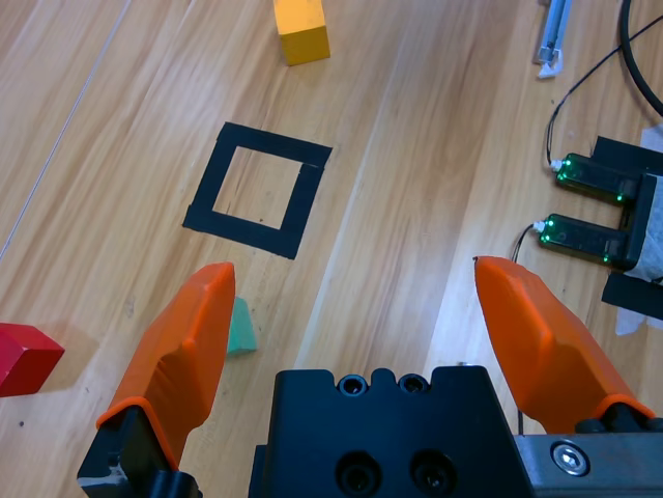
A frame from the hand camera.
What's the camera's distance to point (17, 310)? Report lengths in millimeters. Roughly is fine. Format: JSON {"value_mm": 344}
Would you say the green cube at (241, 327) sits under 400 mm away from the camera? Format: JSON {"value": true}
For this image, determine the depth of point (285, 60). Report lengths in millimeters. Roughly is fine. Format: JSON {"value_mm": 375}
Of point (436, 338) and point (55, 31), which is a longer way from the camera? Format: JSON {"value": "point (55, 31)"}
